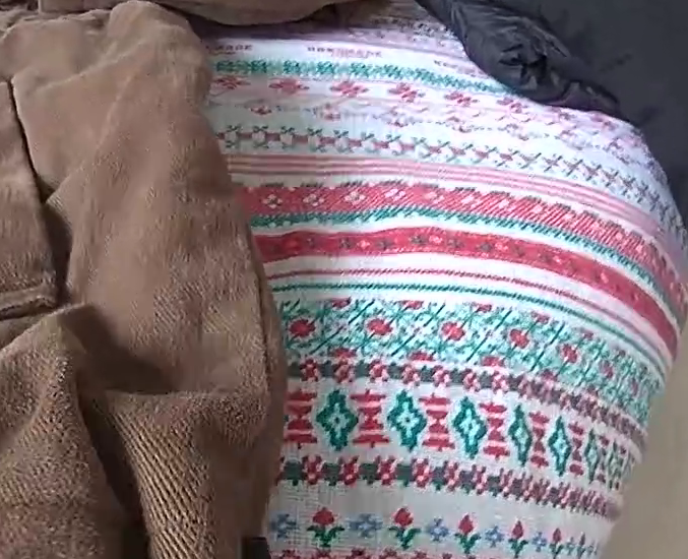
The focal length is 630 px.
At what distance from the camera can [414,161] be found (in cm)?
24.9

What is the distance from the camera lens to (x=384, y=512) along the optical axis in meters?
0.139

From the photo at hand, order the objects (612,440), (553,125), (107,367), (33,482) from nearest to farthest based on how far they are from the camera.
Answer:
(33,482), (107,367), (612,440), (553,125)

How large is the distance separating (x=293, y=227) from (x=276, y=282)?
0.028 metres

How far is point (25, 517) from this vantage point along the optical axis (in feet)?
0.294

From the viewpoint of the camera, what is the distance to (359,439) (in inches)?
5.93

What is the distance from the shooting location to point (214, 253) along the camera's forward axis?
0.149 meters

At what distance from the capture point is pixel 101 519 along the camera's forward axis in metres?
0.092

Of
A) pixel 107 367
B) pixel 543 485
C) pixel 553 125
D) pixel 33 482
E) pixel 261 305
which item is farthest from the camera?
pixel 553 125

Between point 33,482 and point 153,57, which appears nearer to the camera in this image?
point 33,482

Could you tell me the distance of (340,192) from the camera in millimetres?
228

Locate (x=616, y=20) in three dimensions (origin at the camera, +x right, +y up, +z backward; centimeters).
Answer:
(14.3, 13.3, -28.2)

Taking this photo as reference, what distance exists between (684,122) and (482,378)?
17.1 cm

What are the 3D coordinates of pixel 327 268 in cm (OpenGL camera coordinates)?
(-0.5, 0.3, -19.3)

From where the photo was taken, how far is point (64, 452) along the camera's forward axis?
0.324 ft

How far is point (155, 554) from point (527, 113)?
0.910ft

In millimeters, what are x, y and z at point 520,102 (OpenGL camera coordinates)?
(96, 94, -316)

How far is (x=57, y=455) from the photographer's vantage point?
98 millimetres

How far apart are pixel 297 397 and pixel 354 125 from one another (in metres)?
0.147

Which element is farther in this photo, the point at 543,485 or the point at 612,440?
the point at 612,440

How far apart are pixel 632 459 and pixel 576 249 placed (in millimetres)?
78

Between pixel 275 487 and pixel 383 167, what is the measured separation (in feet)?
0.460

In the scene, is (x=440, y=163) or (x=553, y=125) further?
(x=553, y=125)
